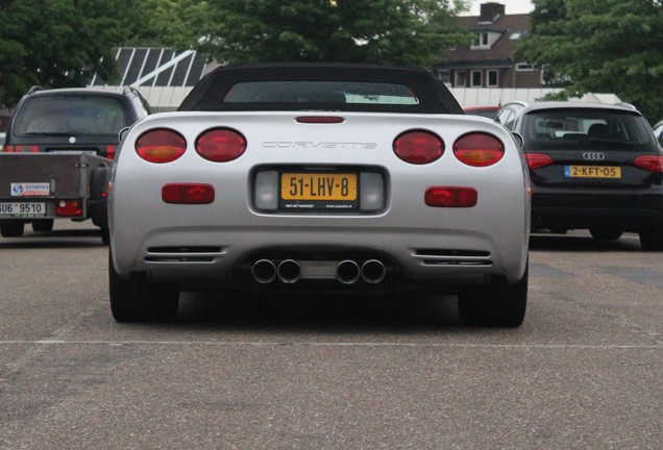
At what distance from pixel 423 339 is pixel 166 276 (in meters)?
1.25

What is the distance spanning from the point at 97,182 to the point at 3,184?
902 millimetres

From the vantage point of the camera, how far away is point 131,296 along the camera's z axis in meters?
7.60

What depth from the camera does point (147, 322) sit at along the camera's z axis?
7793mm

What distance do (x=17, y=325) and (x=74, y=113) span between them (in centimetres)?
940

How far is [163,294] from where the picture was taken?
25.2 ft

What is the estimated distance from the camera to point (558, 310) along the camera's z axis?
8.74 m

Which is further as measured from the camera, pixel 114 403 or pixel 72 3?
pixel 72 3

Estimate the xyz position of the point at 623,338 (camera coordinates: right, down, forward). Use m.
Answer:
(1.40, 0.54, 7.45)

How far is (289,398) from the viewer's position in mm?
5520

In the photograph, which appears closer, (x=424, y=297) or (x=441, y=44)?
(x=424, y=297)

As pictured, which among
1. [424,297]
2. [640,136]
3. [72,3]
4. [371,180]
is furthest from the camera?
[72,3]

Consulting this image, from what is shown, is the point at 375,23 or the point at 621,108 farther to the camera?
the point at 375,23

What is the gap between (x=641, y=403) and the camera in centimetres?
548

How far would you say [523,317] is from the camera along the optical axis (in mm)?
7754

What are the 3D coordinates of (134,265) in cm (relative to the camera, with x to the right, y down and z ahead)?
(-92, 19, 728)

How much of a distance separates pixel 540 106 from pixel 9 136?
18.9 ft

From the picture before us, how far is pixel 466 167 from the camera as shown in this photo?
7.19m

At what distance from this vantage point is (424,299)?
30.3 ft

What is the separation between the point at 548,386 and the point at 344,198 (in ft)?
5.43

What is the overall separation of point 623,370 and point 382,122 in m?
1.69

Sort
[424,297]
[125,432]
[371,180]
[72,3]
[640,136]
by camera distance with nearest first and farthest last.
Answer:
[125,432] < [371,180] < [424,297] < [640,136] < [72,3]

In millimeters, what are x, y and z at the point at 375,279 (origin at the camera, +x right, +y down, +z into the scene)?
(207, 255, 7230)
